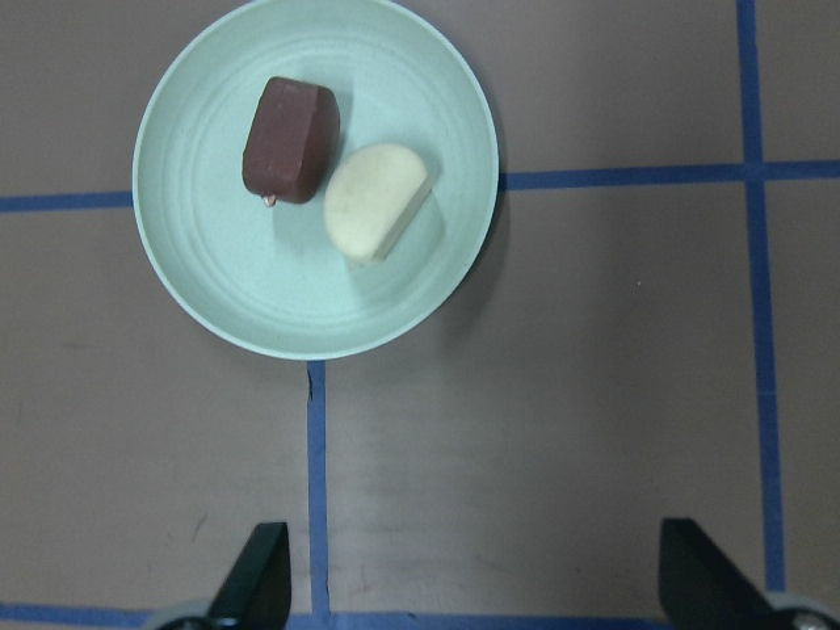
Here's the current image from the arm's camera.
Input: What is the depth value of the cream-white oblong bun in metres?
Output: It's 0.305 meters away.
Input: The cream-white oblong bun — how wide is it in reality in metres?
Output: Looks like 0.045 meters.
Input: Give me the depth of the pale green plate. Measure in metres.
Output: 0.344 meters from the camera.
